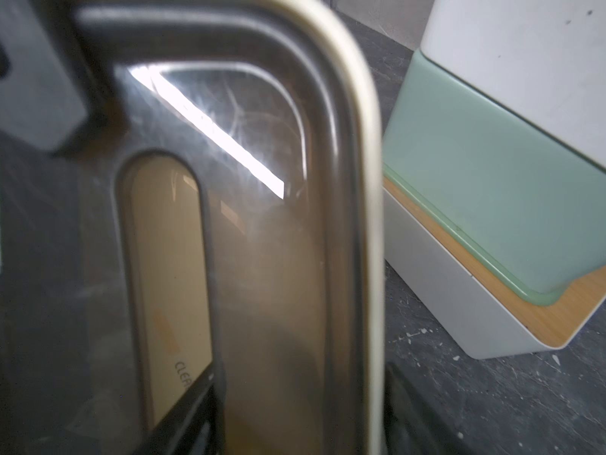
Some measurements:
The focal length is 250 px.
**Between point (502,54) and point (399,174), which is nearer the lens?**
Point (502,54).

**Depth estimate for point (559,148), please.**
5.2 inches.

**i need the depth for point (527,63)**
4.9 inches.

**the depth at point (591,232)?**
5.4 inches.

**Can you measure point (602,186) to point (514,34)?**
3.2 inches.

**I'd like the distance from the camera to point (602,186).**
4.9 inches.

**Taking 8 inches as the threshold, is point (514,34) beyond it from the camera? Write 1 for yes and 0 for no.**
0

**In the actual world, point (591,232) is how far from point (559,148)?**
1.9 inches.

